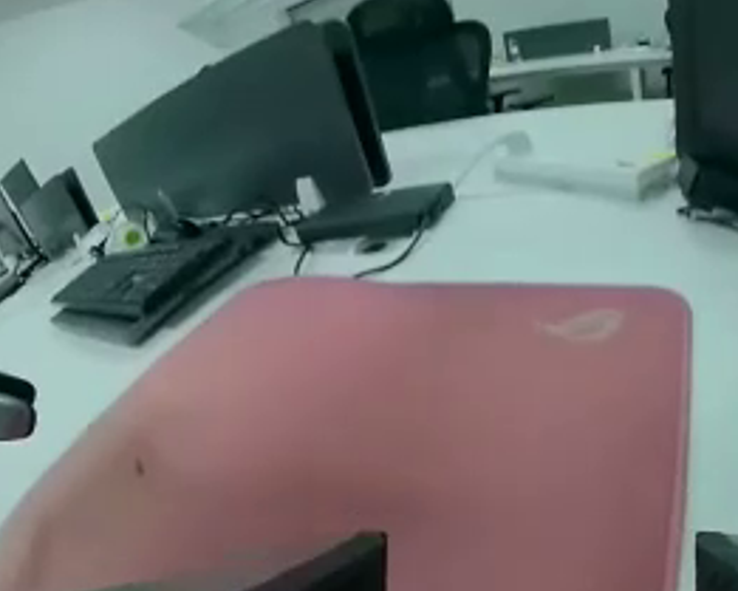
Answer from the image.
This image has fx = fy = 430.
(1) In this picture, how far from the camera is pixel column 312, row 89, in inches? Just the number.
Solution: 21.2
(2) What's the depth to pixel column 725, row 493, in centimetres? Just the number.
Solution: 11.7
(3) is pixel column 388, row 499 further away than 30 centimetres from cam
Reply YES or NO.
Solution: NO
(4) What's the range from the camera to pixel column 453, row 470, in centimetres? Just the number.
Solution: 19.0
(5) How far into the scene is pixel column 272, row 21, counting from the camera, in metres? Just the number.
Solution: 4.202
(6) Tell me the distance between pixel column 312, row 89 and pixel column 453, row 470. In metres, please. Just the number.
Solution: 0.501
